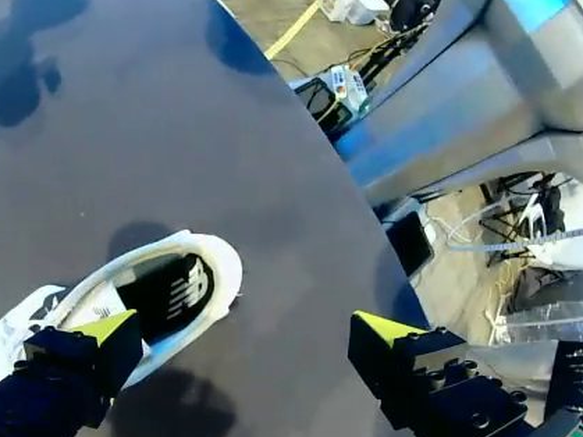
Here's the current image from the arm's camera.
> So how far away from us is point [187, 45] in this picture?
33.0 centimeters
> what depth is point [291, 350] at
29.9 centimeters
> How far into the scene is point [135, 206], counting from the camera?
26.3 centimeters
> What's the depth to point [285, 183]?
34.2 centimeters
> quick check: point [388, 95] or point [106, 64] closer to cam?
point [106, 64]
